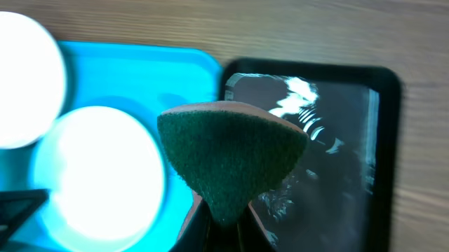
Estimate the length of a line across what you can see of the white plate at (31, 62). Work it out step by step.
Actual size ≈ 16.1 cm
Edge pixels: (32, 19), (32, 142)
Size in pixels = 142 − 19 = 123 px
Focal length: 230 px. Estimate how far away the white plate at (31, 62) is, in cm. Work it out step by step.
Distance from the camera = focal length × actual size / size in pixels = 230 × 16.1 / 123 = 30.1 cm
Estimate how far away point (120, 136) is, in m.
0.301
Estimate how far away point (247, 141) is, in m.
0.070
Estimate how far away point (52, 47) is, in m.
0.292
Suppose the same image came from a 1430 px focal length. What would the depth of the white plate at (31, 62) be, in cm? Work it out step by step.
Distance from the camera = focal length × actual size / size in pixels = 1430 × 16.1 / 123 = 187.2 cm
